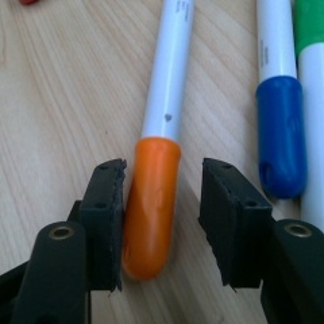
If you measured from the camera, would the orange cap at x=154, y=203 or point x=76, y=146 be closer?
[1] point x=76, y=146
[2] the orange cap at x=154, y=203
-> 2
Is it the case that point x=225, y=309 is closer to the camera than point x=317, y=30?
[1] No
[2] Yes
-> 2
Say the depth of point x=284, y=238.
[1] 0.273 m
[2] 0.169 m
[3] 0.065 m
[4] 0.105 m
-> 3
0.29 m: is point x=296, y=96 farther than that from the camera?
[1] No
[2] Yes
-> 1
Which is nearest the camera out of point x=68, y=201 and point x=240, y=68?
[1] point x=240, y=68
[2] point x=68, y=201
-> 2
